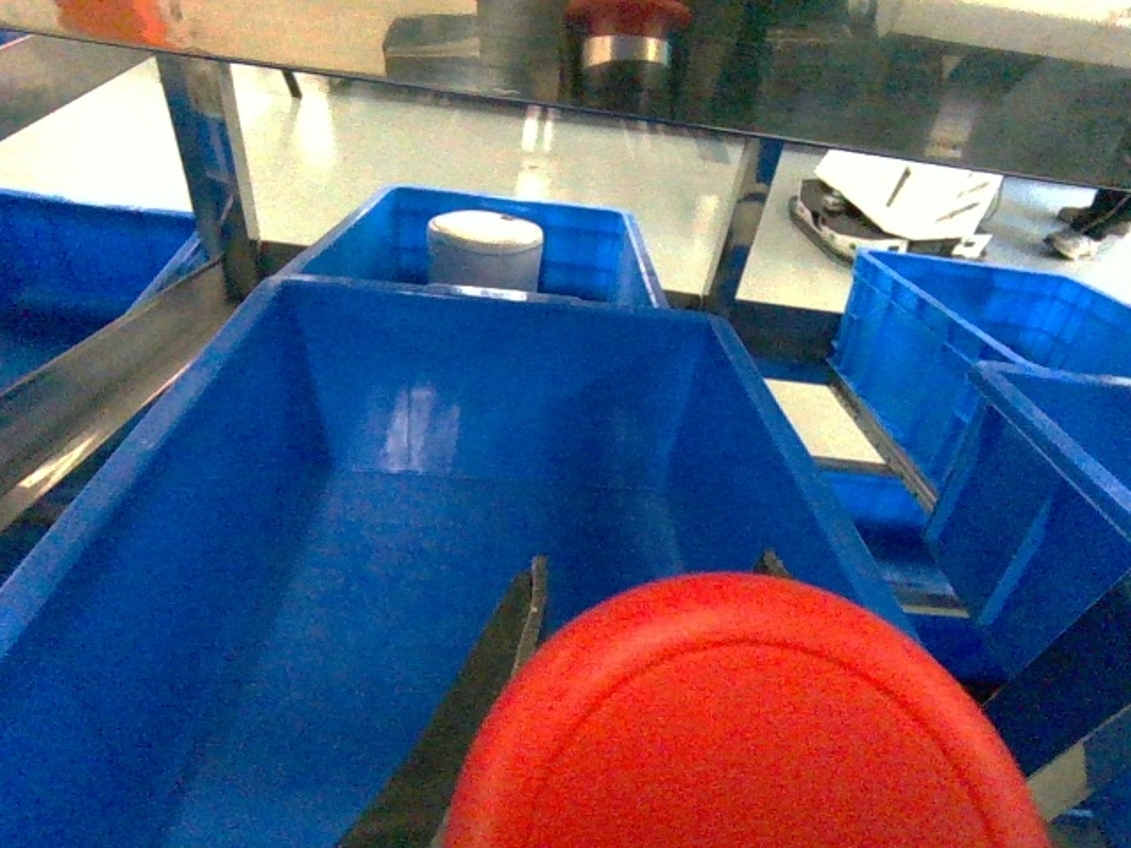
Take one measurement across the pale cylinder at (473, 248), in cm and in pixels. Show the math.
Physical span ≈ 13.4 cm
Edges: (428, 244), (541, 254)
Apparent span = √((541 - 428)² + (254 - 244)²) = 113 px
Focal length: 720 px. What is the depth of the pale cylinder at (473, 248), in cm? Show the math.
Depth = focal length × physical span / apparent span = 720 × 13.4 / 113 = 85.4 cm
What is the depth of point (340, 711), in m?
0.424
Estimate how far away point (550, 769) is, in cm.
6.7
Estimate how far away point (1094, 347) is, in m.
0.921
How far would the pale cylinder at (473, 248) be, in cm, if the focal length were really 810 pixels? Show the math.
Depth = focal length × physical span / apparent span = 810 × 13.4 / 113 = 96.1 cm
